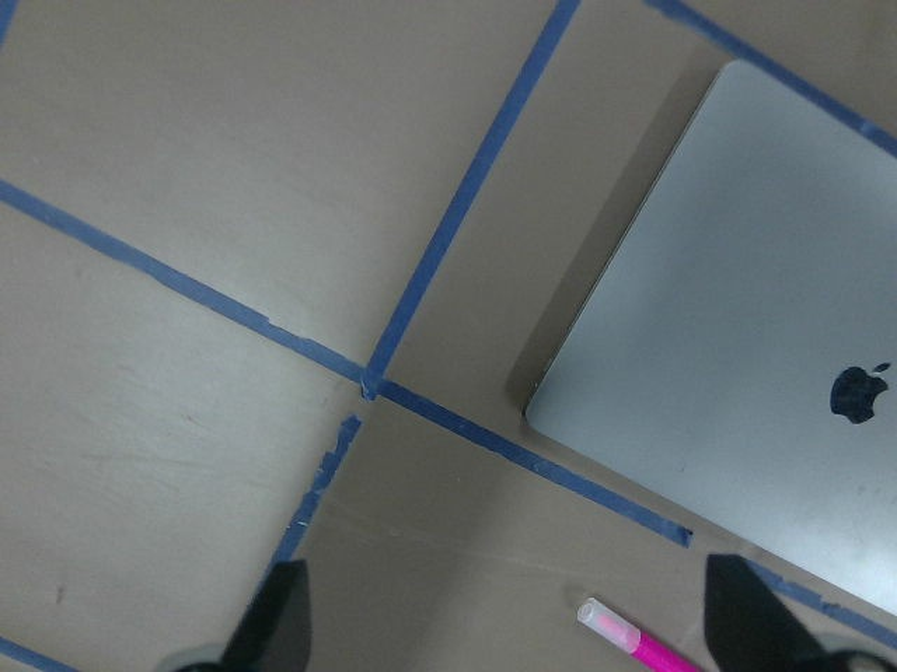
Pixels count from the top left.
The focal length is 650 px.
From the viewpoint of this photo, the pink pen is 15in away.
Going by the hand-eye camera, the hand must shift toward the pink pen down.
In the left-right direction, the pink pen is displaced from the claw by 3in to the right.
